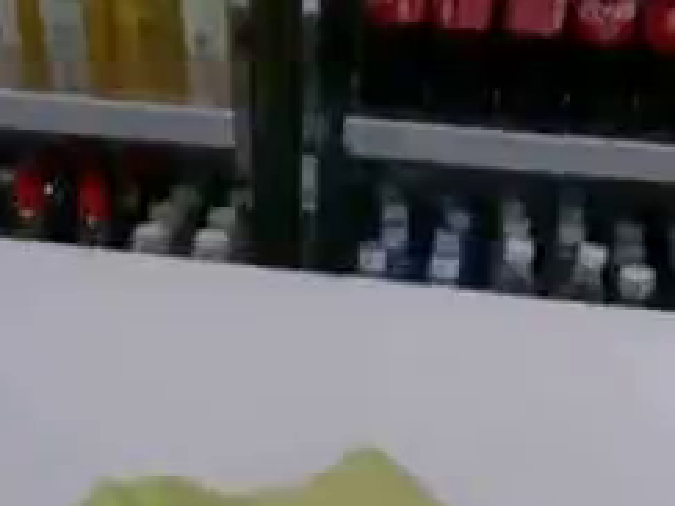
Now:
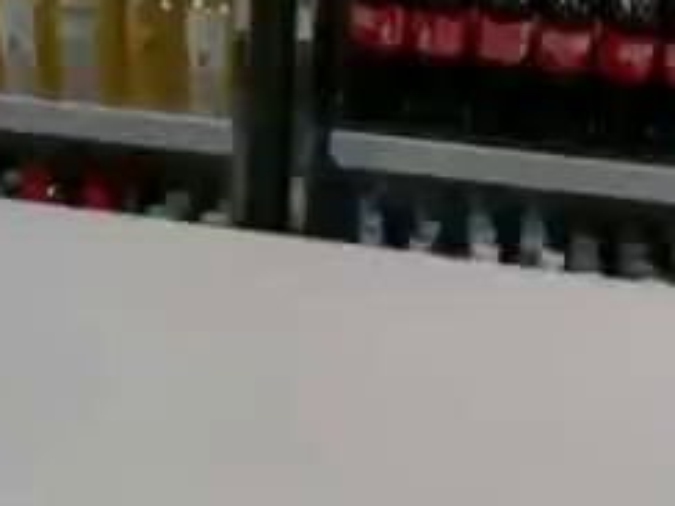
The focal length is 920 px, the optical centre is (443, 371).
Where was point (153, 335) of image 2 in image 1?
[99, 416]
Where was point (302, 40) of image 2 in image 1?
[309, 18]
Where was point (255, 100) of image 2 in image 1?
[259, 88]
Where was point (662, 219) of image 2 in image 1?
out of view
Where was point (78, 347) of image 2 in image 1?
[0, 437]
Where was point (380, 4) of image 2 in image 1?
out of view
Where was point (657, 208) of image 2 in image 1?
out of view
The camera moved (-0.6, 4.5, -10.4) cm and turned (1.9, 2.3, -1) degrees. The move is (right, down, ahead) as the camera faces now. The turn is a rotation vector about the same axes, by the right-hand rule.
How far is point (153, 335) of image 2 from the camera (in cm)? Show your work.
Match in image 1: (99, 416)
Lens distortion: small
Corrected for the turn = (99, 416) rotated by (-1.9, -2.3, 1) degrees = (54, 441)
Parallax in y = 441 - 335 = 106 px
Pixels from centre = 441 - 371 = 70 px
Depth = (focal length × move down - pixels from centre × move ahead) / parallax = (920 × 4.5 - 70 × (-10.4)) / 106 = (4140 - (-728)) / 106 = 4868 / 106 = 45.9 cm
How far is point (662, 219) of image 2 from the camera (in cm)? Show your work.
Match in image 1: out of view, so can't triangulate
Depth ≈ 134.3 cm
